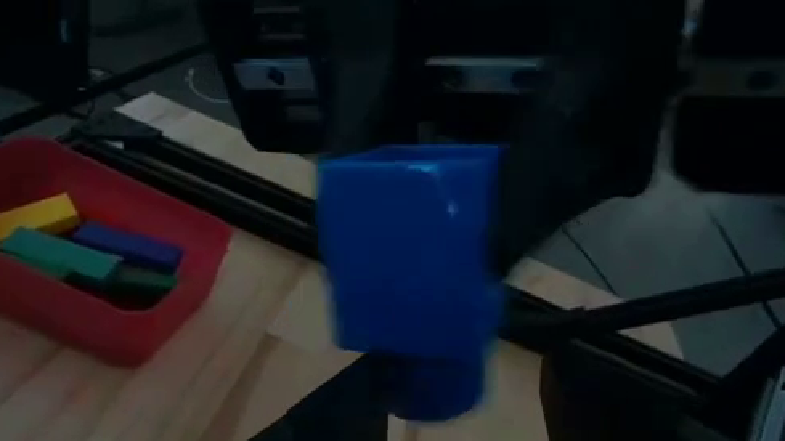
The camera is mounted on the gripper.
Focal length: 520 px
Operator: Suppose the arm on whichever side of the frame is closer handles the green block at (87, 263). Is that the left-side arm?
Robot: Yes
Operator: For the slowest grab of the green block at (87, 263), should the gripper parked at the left or right edge of the picture be used?
Robot: Right
